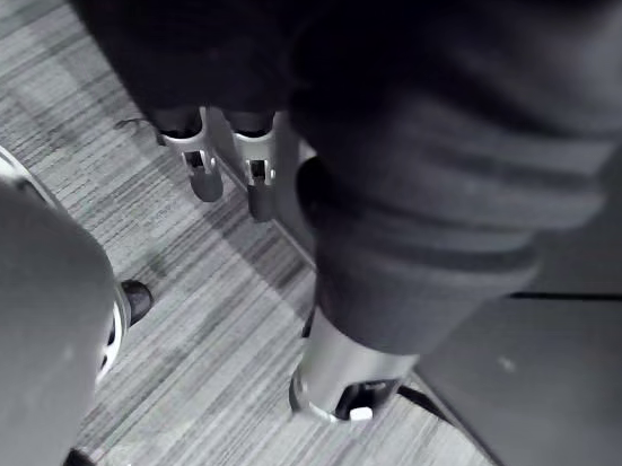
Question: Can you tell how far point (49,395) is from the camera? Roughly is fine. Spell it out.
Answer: Three inches.

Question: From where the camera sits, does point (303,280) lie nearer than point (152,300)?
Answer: No.

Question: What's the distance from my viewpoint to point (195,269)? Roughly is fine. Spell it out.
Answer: Twenty-four inches.

